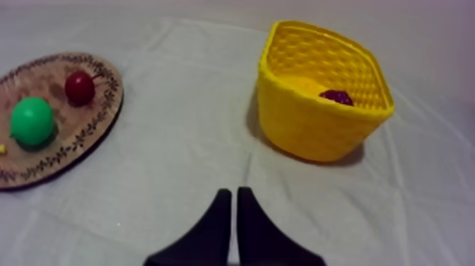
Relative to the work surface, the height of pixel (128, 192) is 0 mm.
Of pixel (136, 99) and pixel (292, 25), pixel (292, 25) is higher.
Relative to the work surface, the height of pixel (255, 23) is 17 mm.
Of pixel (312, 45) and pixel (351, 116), pixel (351, 116) is higher.
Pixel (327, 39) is 88 mm above the work surface.
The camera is 265 mm above the work surface.
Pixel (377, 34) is 76 mm above the work surface.
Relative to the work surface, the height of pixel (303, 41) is 74 mm.
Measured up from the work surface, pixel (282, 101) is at 87 mm.
